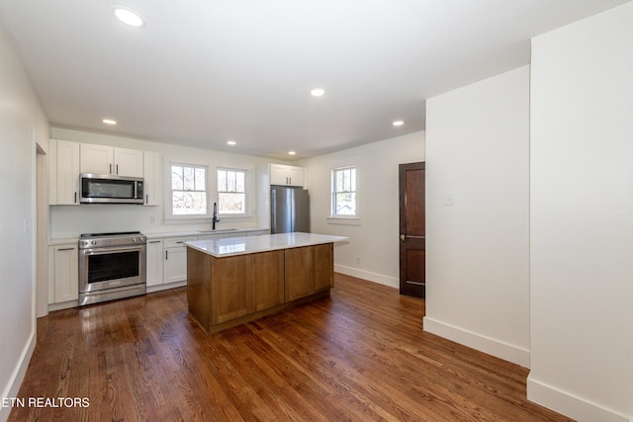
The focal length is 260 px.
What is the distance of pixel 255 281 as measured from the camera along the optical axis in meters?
3.08

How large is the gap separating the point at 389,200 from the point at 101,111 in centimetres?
416

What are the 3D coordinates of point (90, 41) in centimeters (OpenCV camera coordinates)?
(-156, -117, 182)

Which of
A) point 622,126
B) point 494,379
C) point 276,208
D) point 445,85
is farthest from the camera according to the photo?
point 276,208

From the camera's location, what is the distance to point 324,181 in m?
5.62

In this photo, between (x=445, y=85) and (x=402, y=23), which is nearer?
(x=402, y=23)

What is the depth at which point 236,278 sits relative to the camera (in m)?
2.92

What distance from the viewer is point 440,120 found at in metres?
2.72

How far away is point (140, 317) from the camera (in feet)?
10.5

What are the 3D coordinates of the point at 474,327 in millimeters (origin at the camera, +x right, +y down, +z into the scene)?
(1514, 1120, 2529)

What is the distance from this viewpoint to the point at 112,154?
390 cm

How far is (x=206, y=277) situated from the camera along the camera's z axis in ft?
9.39

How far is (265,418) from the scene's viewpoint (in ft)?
5.45

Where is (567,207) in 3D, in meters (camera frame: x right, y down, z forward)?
(1.63, -0.03, 1.71)

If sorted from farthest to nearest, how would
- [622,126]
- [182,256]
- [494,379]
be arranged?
1. [182,256]
2. [494,379]
3. [622,126]

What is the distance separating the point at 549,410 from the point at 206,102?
3885 mm

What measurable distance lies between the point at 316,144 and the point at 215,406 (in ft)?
13.3

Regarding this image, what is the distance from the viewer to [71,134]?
3.88 metres

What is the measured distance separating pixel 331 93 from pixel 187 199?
359cm

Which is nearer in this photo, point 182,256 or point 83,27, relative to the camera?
point 83,27

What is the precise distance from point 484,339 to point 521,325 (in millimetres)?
354

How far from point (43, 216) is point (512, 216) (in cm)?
507

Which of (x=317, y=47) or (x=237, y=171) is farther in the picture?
(x=237, y=171)
